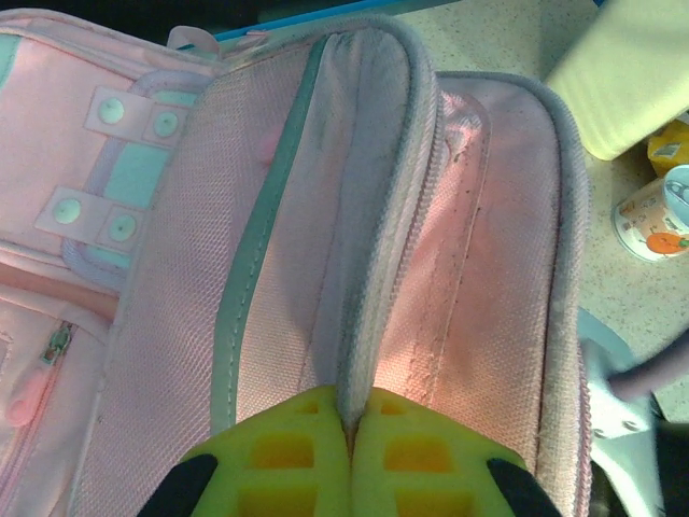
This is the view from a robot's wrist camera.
which is deeper the point at 645,250 or the point at 594,343
[a] the point at 645,250 [b] the point at 594,343
=> a
Q: distance between the point at 518,340 and the point at 685,299?
[a] 42.9 cm [b] 91.7 cm
=> a
Please report how much more distance separates the camera from the point at 433,32 than from the point at 468,144.
[a] 36.3 cm [b] 62.0 cm
=> a
whats closer to the camera the point at 448,303 or the point at 685,299
[a] the point at 448,303 [b] the point at 685,299
=> a
What is the depth value of the point at 518,340?
[a] 4.5 cm [b] 20.5 cm [c] 9.6 cm
=> c
